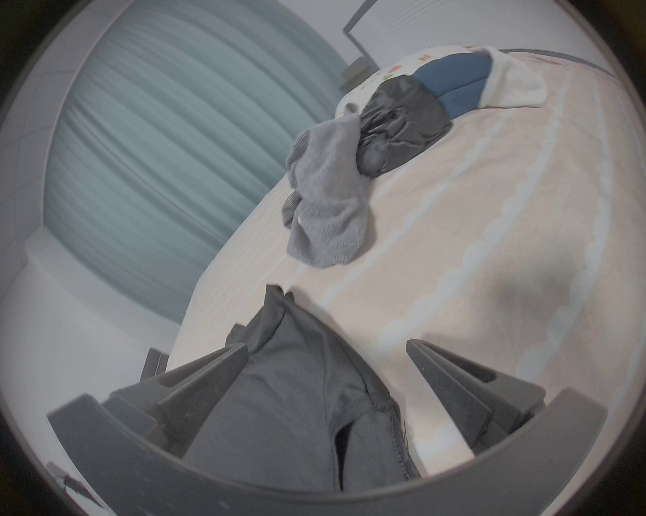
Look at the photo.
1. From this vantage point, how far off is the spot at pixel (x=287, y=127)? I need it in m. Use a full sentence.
The camera is separated from the spot at pixel (x=287, y=127) by 1.037 m.
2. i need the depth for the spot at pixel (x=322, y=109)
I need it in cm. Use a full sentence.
Relative to the camera, the spot at pixel (x=322, y=109) sits at a depth of 105.9 cm.
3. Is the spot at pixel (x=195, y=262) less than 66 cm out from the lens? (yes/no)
no
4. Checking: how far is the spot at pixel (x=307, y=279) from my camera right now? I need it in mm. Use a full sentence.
The distance between the lens and the spot at pixel (x=307, y=279) is 227 mm.
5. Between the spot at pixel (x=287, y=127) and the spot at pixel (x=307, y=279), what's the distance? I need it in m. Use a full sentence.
The spot at pixel (x=287, y=127) and the spot at pixel (x=307, y=279) are 1.271 m apart.
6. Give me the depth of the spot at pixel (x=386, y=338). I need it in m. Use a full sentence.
The camera is separated from the spot at pixel (x=386, y=338) by 0.119 m.
